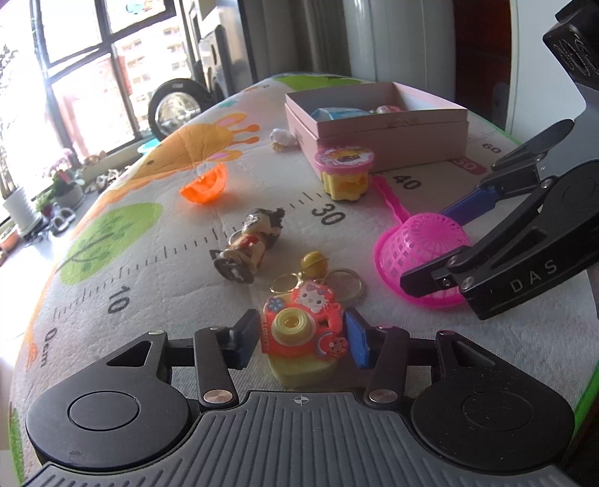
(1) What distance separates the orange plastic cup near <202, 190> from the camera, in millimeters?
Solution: Roughly 280 millimeters from the viewpoint.
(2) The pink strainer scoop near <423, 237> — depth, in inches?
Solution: Maybe 6.2 inches.
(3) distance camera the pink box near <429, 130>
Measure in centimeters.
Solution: That's 27.4 centimeters.
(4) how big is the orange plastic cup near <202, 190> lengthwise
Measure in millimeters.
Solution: It comes to about 52 millimeters.
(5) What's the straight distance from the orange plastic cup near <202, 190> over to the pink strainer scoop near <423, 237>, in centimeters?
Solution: Approximately 22.2 centimeters.
